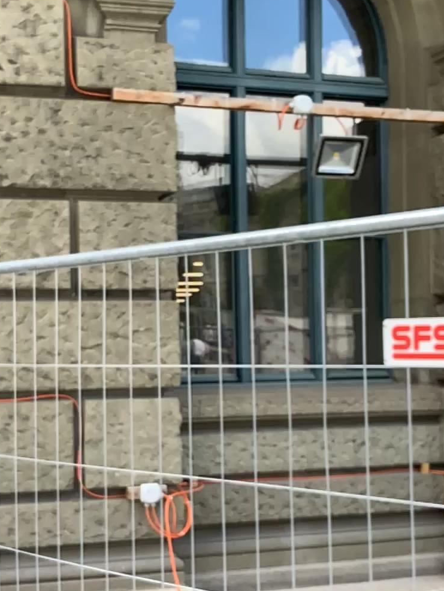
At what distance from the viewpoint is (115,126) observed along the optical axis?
4926mm

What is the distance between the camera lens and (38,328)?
15.4ft

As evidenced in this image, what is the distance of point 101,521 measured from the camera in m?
4.79

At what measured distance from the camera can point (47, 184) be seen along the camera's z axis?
15.8 feet
